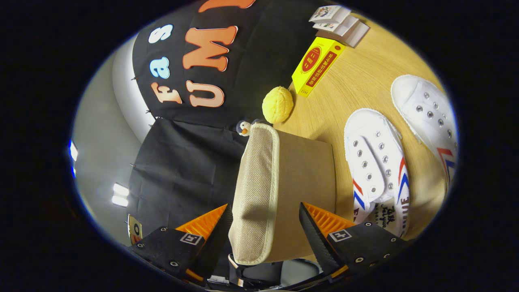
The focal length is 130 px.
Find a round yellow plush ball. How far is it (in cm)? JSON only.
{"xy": [278, 102], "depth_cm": 49.4}
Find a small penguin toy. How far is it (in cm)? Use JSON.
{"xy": [244, 125], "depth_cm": 74.8}
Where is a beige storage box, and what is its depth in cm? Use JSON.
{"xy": [287, 170], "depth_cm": 20.4}
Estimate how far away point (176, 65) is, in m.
0.540
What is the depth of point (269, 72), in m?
0.630
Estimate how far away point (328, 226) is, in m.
0.084
